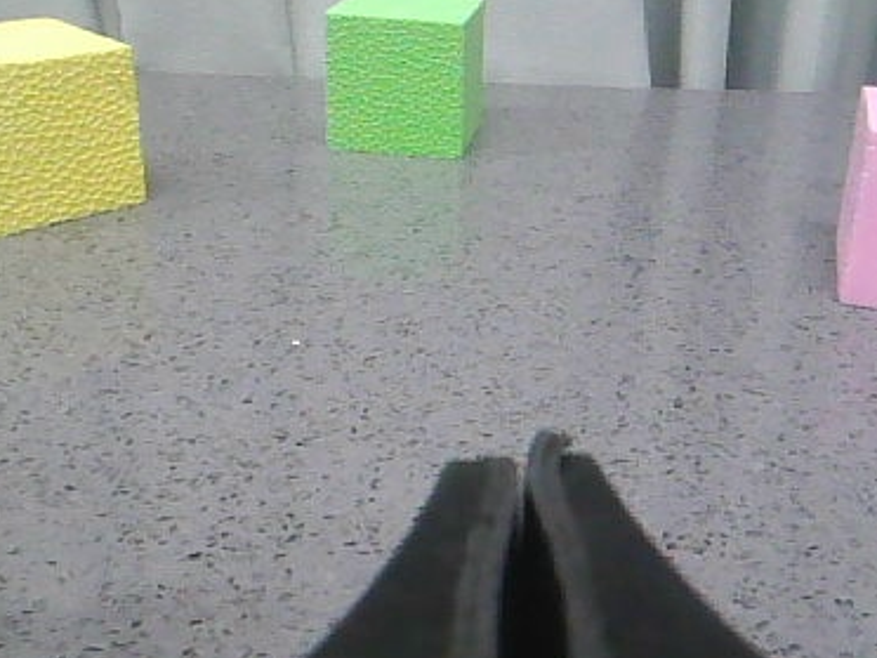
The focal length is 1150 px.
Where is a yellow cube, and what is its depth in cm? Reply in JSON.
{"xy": [22, 109], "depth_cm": 39.4}
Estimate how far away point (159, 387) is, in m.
0.312
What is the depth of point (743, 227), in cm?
44.4
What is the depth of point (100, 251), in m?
0.396
